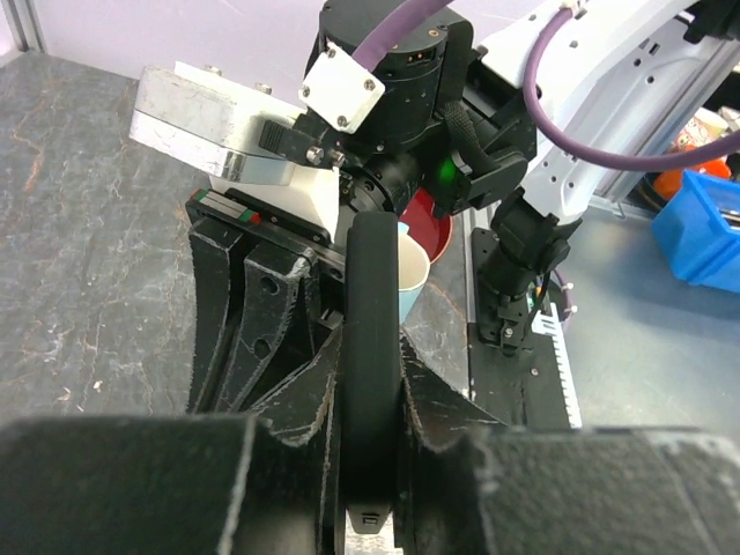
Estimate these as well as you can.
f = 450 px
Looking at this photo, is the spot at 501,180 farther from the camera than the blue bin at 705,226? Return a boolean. False
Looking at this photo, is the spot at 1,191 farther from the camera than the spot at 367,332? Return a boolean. True
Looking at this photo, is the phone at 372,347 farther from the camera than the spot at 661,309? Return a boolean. False
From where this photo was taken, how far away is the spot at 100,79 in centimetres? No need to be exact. 69 cm
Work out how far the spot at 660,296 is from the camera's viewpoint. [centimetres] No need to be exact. 68 cm
